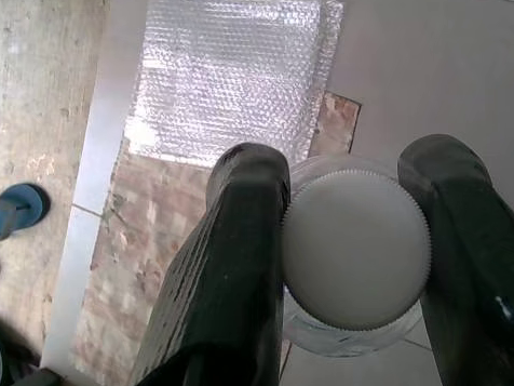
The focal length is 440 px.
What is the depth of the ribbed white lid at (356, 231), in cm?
7.7
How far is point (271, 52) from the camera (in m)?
0.662
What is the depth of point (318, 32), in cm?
64.0
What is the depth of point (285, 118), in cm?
66.0
